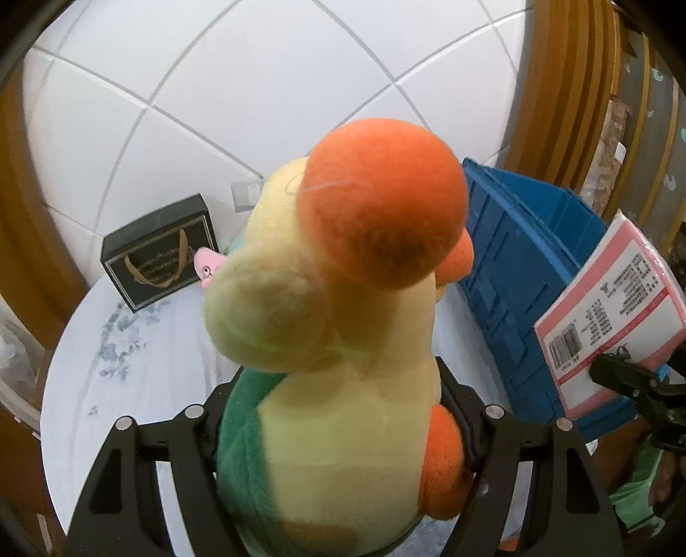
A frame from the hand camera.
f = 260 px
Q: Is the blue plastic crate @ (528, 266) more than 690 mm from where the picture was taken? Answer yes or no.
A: No
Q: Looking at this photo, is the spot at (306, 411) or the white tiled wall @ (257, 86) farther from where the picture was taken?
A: white tiled wall @ (257, 86)
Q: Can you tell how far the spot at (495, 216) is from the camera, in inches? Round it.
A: 15
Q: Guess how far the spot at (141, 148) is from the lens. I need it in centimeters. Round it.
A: 33
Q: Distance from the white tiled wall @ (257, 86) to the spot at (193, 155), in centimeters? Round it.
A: 18
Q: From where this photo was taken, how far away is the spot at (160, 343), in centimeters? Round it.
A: 49
